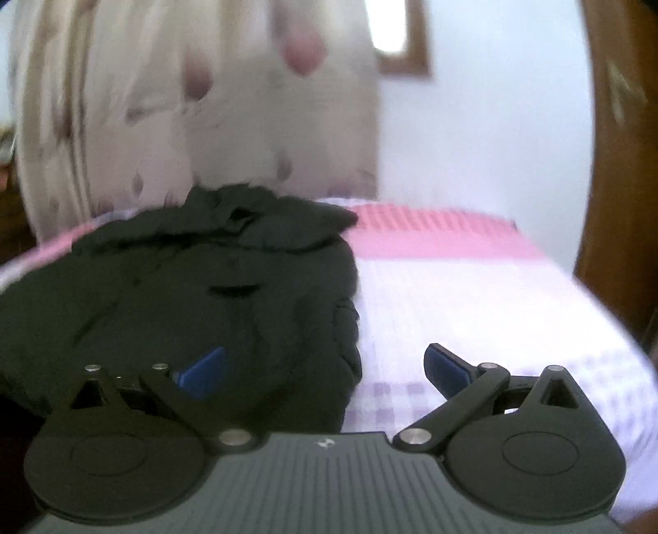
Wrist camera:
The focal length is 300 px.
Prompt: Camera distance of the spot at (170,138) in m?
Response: Seen from the camera, the spot at (170,138) lies at a depth of 0.734 metres.

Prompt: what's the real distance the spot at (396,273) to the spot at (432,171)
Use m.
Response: The real-world distance between the spot at (396,273) and the spot at (432,171) is approximately 0.415 metres.

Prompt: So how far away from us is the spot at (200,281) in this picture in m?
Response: The spot at (200,281) lies at roughly 0.320 metres from the camera.

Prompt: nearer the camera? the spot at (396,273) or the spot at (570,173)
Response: Between the spot at (396,273) and the spot at (570,173), the one that comes first in depth is the spot at (396,273).

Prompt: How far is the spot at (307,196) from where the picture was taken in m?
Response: The spot at (307,196) appears at a camera distance of 0.737 metres.

